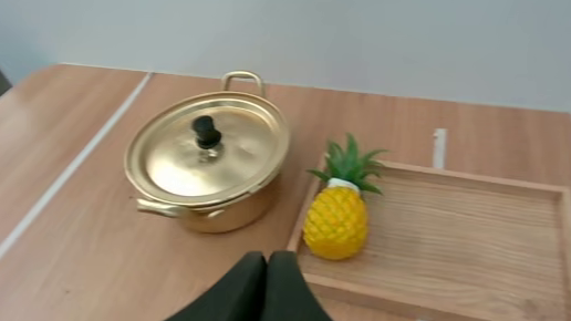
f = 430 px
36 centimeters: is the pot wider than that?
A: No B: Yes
A
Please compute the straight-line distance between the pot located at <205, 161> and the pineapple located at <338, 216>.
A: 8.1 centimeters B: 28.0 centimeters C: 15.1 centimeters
C
